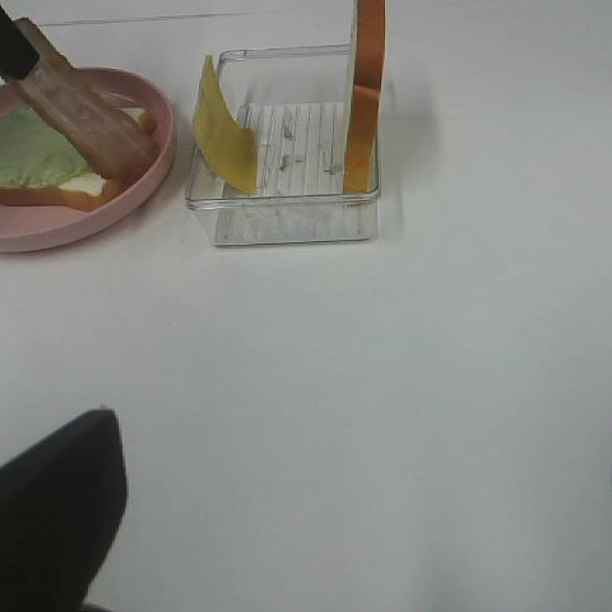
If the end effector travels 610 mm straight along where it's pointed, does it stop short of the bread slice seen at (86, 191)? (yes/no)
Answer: No
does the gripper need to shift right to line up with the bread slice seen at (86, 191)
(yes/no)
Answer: No
